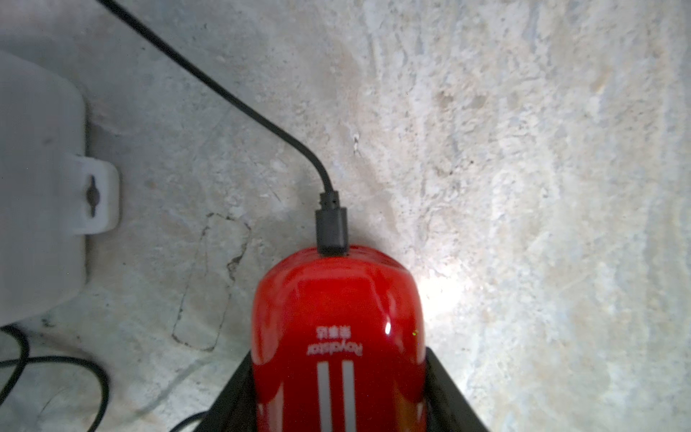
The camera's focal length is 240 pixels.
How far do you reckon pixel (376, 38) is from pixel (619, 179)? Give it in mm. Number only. 111
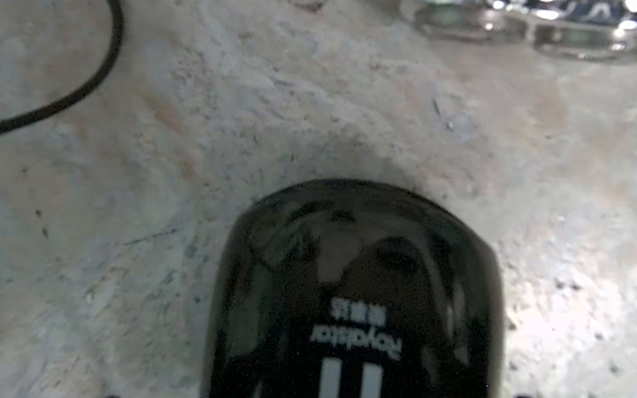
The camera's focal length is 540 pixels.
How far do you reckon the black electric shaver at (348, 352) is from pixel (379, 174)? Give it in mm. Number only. 44
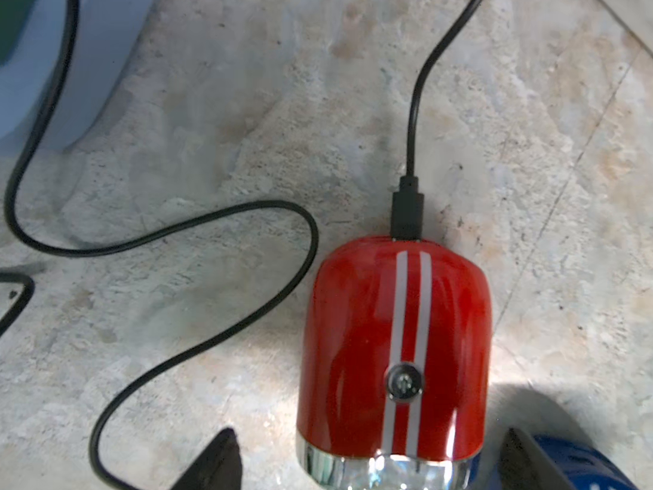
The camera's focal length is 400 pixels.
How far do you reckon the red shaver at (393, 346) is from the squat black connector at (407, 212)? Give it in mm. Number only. 36
